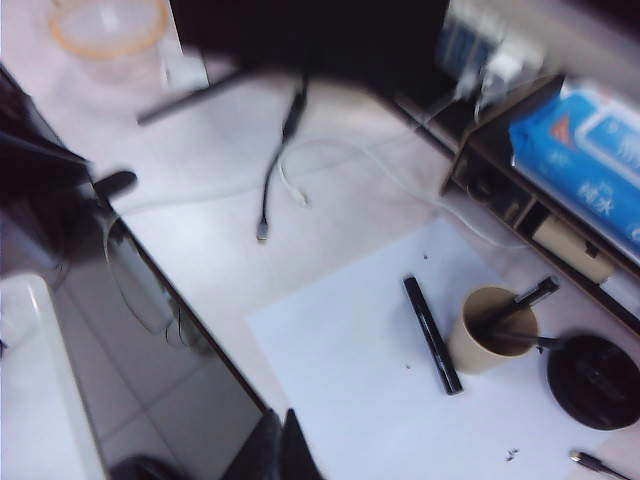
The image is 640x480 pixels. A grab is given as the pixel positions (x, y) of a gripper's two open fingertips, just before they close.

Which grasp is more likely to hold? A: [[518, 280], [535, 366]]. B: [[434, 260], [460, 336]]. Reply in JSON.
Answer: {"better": "A", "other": "finger_hits_object"}

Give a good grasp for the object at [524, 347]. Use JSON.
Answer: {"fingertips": [[462, 293], [494, 375]]}

